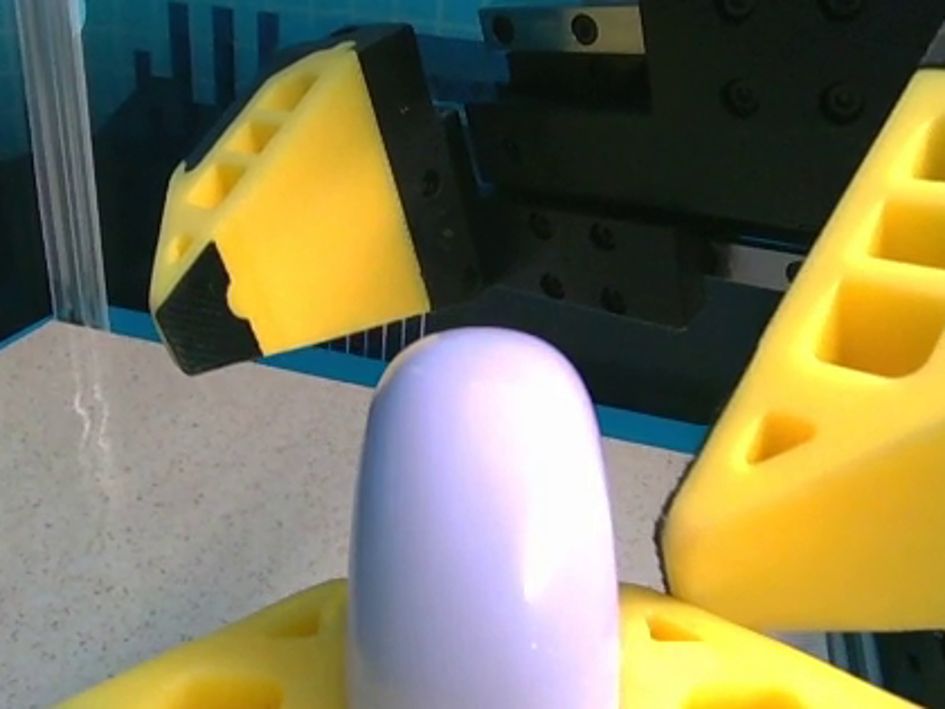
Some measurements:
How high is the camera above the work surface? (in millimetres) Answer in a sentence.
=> It's 380 millimeters up.
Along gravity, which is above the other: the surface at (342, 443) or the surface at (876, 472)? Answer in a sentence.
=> It's the surface at (876, 472).
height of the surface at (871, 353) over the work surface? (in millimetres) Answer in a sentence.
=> It's 344 millimeters up.
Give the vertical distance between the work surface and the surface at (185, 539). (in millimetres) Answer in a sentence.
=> It's 0 millimeters up.
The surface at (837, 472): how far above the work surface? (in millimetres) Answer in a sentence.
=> Its height is 340 millimeters.
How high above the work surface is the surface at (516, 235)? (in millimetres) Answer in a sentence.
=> Its height is 318 millimeters.
